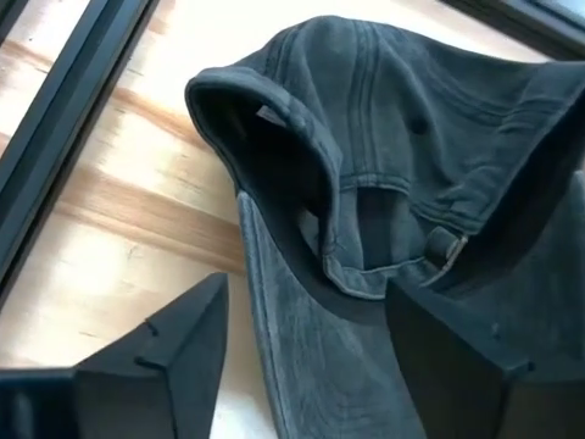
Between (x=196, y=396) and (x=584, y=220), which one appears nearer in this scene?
(x=196, y=396)

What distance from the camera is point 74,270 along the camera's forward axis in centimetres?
18.4

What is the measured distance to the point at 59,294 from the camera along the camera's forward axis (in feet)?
0.589

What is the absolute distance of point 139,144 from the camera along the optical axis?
20.5 cm

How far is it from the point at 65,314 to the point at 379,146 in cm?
18.0

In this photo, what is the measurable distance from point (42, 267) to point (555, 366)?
7.78 inches

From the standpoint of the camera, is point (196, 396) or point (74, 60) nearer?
point (196, 396)

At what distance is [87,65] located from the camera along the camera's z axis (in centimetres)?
19.3

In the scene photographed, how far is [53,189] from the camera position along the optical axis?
185mm

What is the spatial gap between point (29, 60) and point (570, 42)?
0.343m

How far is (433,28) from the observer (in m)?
0.276

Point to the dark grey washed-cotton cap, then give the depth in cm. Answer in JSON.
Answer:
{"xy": [419, 183], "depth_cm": 21.8}

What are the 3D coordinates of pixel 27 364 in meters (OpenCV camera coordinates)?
(-0.119, 0.065, 0.170)

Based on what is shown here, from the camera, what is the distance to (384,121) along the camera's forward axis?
0.719ft

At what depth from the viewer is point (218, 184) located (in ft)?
0.696

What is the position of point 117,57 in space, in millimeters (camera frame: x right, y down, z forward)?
(-94, -87, 208)

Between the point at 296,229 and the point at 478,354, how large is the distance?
11.6 centimetres
